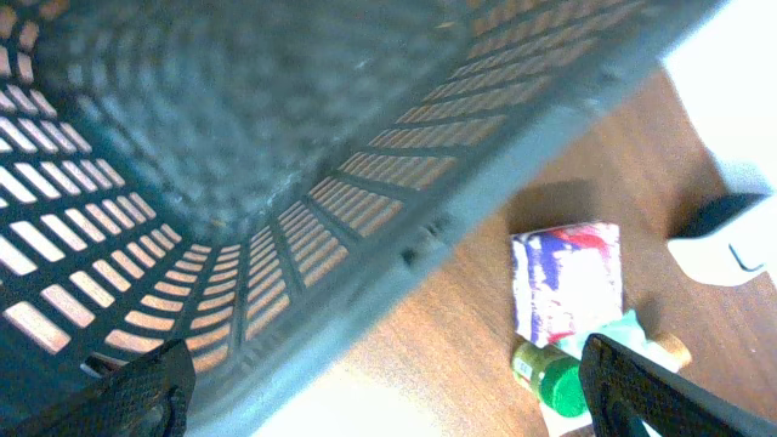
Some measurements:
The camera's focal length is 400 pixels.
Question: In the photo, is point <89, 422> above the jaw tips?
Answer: No.

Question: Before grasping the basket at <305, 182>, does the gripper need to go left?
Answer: Yes

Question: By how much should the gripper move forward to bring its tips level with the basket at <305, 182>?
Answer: Looks like 29.1 centimetres.

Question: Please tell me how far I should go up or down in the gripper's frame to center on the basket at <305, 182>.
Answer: Move 6.5 centimetres down.

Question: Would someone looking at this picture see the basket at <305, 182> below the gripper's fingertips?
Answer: No.

